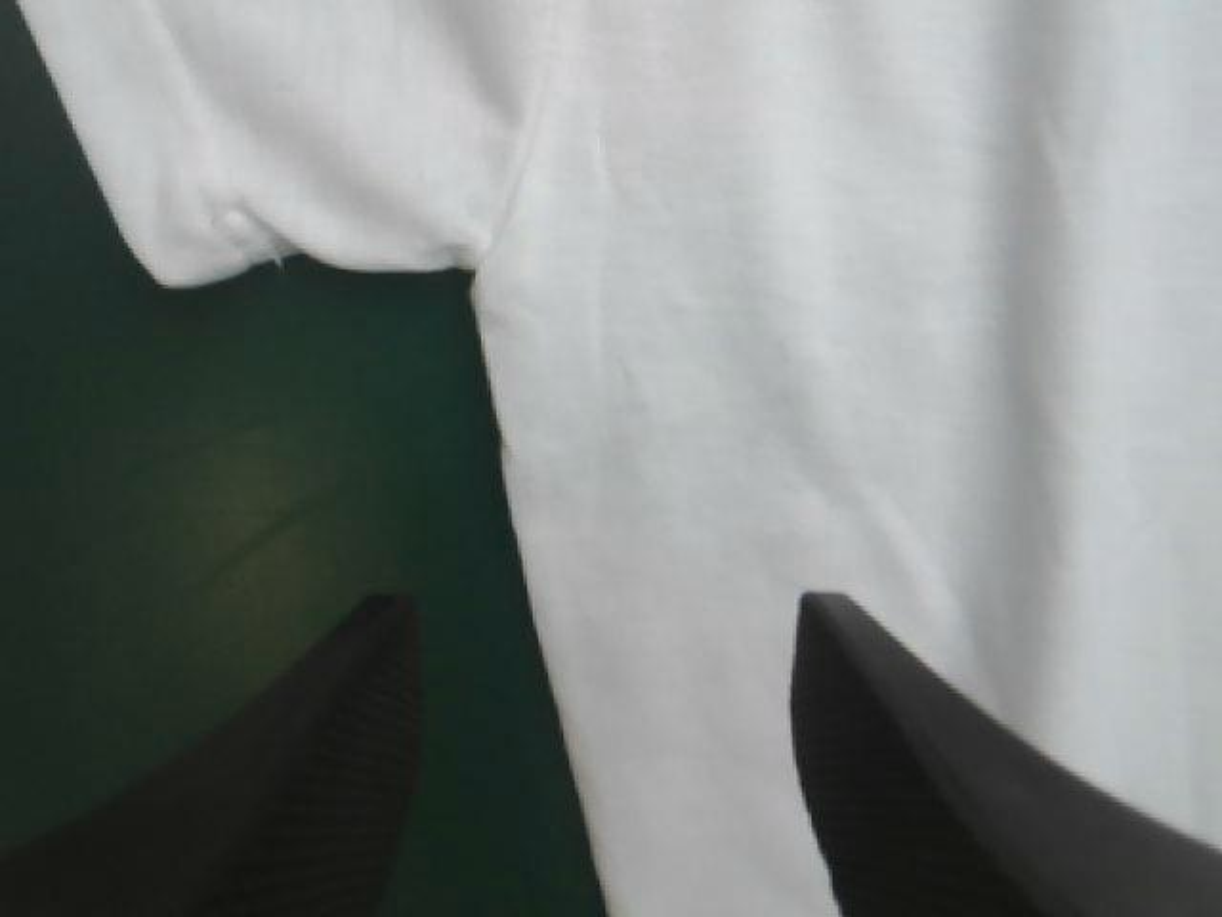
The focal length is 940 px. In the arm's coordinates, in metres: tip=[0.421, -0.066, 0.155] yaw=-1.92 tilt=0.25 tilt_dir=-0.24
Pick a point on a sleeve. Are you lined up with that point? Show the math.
Sleeve: pixel (354, 134)
Spot straight below the gripper: (620, 525)
Gap right in the picture ≈ -0.049 m
Gap up in the picture ≈ 0.078 m
Picture right, in the arm's axes = (cos(yaw), sin(yaw)) = (cos(-1.92), sin(-1.92)) = (-0.342, -0.940)
Picture up, in the arm's axes = (-sin(yaw), cos(yaw)) = (0.940, -0.342)
Move = gap right × picture right + gap up × picture up = -0.049 × (-0.342, -0.940) + 0.078 × (0.940, -0.342) = (0.090, 0.019) m
Target = tip + move = (0.421, -0.066) + (0.090, 0.019) = (0.511, -0.047) m
Distance to move = √(0.090² + 0.019²) = 0.092 m
Lined up (within 0.02 m)? 0.092 ≥ 0.02, so no
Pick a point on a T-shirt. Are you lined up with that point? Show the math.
T-shirt: pixel (846, 291)
Spot straight below the gripper: (620, 525)
Gap right in the picture ≈ 0.045 m
Gap up in the picture ≈ 0.045 m
Picture right, in the arm's axes = (cos(yaw), sin(yaw)) = (cos(-1.92), sin(-1.92)) = (-0.342, -0.940)
Picture up, in the arm's axes = (-sin(yaw), cos(yaw)) = (0.940, -0.342)
Move = gap right × picture right + gap up × picture up = 0.045 × (-0.342, -0.940) + 0.045 × (0.940, -0.342) = (0.027, -0.058) m
Target = tip + move = (0.421, -0.066) + (0.027, -0.058) = (0.448, -0.124) m
Distance to move = √(0.027² + (-0.058)²) = 0.064 m
Lined up (within 0.02 m)? 0.064 ≥ 0.02, so no
